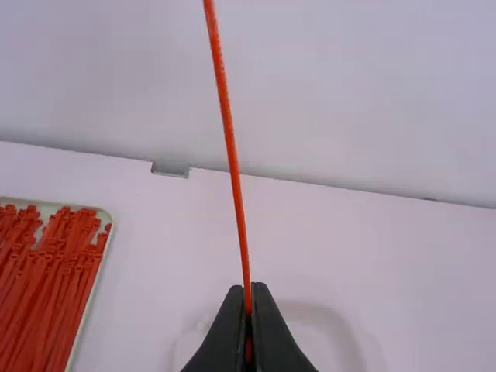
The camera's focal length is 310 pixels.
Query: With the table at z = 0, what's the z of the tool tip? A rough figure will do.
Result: about 28cm
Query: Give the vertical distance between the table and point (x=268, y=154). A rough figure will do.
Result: about 4cm
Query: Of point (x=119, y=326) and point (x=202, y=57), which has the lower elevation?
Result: point (x=119, y=326)
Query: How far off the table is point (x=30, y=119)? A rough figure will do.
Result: about 4cm
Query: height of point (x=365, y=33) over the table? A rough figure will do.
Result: about 27cm
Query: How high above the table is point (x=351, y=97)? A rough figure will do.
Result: about 18cm
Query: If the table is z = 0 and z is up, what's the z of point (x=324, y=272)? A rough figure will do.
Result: about 0cm
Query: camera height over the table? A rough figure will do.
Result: about 37cm
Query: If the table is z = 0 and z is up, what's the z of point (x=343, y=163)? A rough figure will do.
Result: about 5cm
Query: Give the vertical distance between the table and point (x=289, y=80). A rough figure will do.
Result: about 19cm
